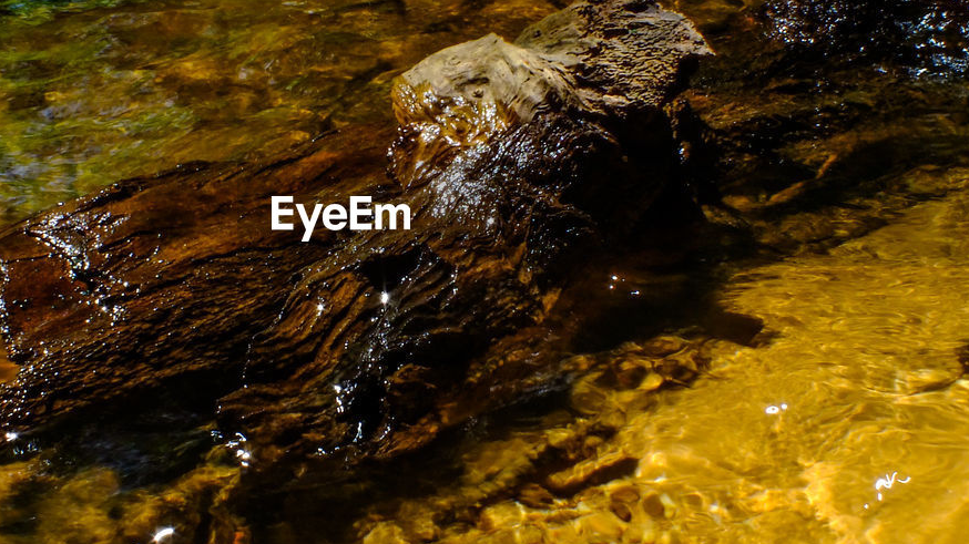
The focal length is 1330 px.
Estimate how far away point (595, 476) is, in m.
0.876
